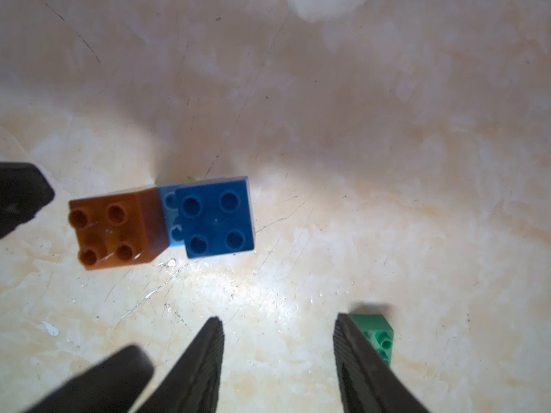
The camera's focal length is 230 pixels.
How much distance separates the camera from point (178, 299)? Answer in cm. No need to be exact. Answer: 19 centimeters
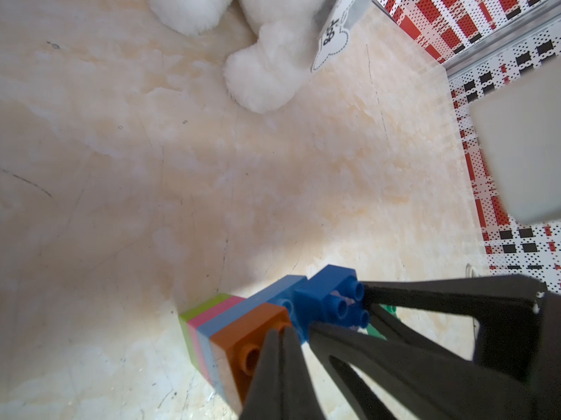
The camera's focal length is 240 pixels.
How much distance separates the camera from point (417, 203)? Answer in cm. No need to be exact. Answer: 37 centimeters
